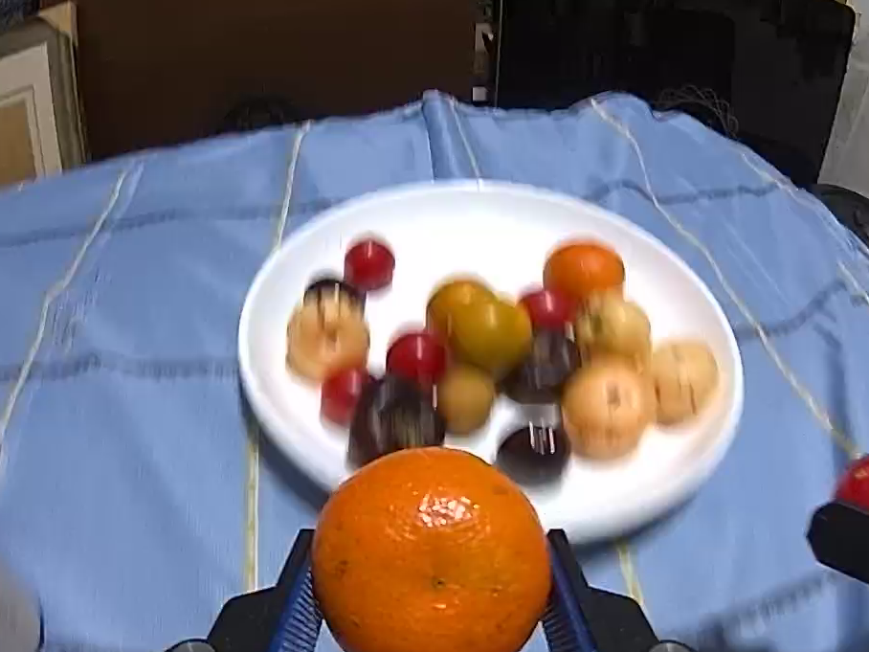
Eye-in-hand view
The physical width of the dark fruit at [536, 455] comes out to 3.0 centimeters.
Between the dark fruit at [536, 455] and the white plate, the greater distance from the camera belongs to the white plate.
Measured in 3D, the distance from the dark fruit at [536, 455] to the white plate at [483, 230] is 18.7 centimeters.
